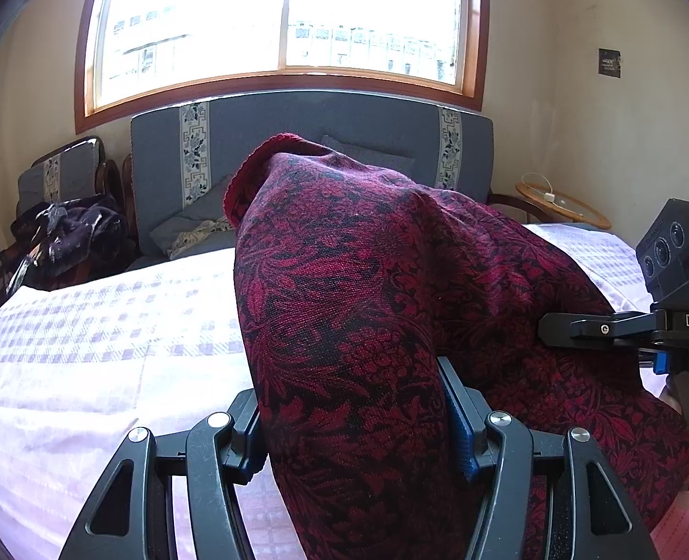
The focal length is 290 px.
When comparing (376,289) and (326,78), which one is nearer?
(376,289)

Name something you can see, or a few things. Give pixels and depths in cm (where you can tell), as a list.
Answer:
- dark red garment (356, 297): 9.1 cm
- checked bed (96, 344)

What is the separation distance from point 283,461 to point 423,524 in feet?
0.176

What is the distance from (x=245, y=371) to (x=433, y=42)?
175.9 centimetres

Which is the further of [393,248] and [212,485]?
[393,248]

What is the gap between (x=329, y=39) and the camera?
3.417ft

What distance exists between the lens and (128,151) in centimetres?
87.9

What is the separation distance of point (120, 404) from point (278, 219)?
187mm

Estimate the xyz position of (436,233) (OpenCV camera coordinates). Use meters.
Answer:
(0.043, -0.022, 0.131)

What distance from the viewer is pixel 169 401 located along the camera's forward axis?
6.43 inches

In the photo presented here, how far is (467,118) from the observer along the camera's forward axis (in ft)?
3.493

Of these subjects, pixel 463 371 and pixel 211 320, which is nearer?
pixel 463 371

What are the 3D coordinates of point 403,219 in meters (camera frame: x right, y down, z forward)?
(0.023, -0.024, 0.112)

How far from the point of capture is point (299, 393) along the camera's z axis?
0.079 meters

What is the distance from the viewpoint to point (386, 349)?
0.084 m

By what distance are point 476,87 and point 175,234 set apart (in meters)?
1.557

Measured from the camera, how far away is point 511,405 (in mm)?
133

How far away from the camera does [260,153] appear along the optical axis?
137 mm
